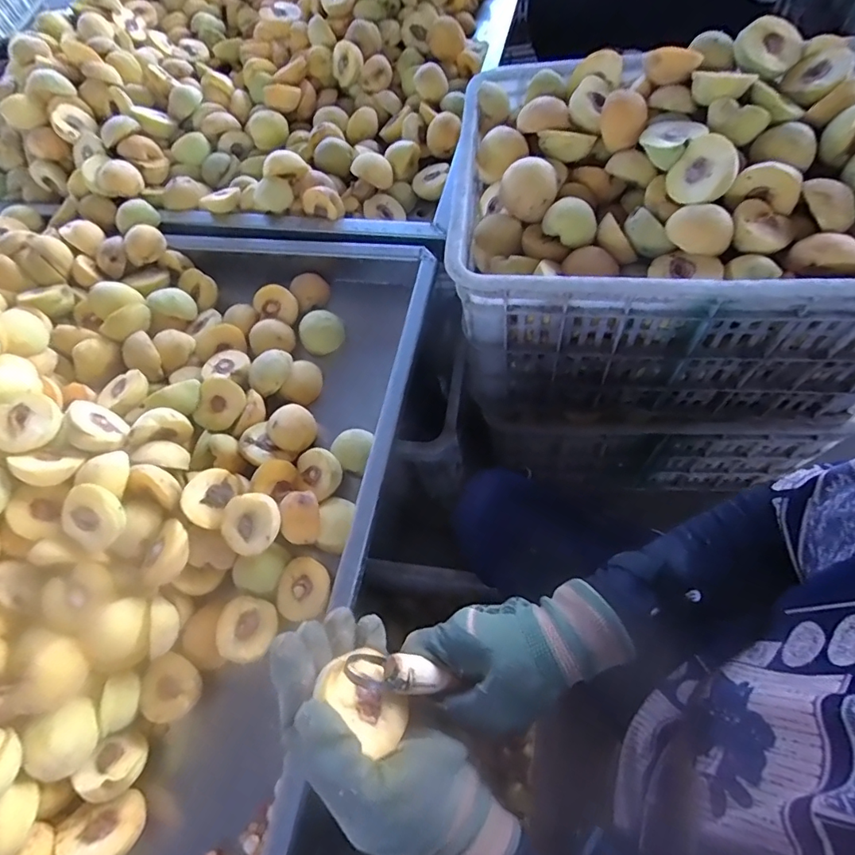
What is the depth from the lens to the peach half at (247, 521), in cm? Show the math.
Edges: (250, 492), (250, 556)
Real size parallel to the image plane ≈ 6.7 cm
Apparent size = 556 − 492 = 64 px
Focal length ≈ 490 px
Depth = focal length × real size ÷ apparent size = 490 × 6.7 ÷ 64 = 51.3 cm
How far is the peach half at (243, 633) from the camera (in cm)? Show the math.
Edges: (245, 595), (245, 663)
Real size parallel to the image plane ≈ 6.9 cm
Apparent size = 663 − 595 = 68 px
Depth = focal length × real size ÷ apparent size = 490 × 6.9 ÷ 68 = 49.7 cm
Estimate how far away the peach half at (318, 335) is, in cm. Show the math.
Edges: (297, 333), (345, 333)
Real size parallel to the image plane ≈ 6.3 cm
Apparent size = 345 − 297 = 48 px
Depth = focal length × real size ÷ apparent size = 490 × 6.3 ÷ 48 = 64.3 cm
